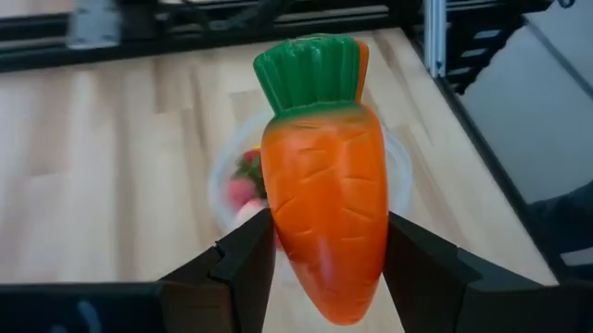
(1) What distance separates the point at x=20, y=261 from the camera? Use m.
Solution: 0.227 m
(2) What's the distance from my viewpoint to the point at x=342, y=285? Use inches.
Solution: 3.7 in
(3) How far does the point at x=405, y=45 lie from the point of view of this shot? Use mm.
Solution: 351 mm
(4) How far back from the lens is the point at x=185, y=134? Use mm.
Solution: 288 mm
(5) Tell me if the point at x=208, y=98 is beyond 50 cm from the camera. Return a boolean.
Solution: False
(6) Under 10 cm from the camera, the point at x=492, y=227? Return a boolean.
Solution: False
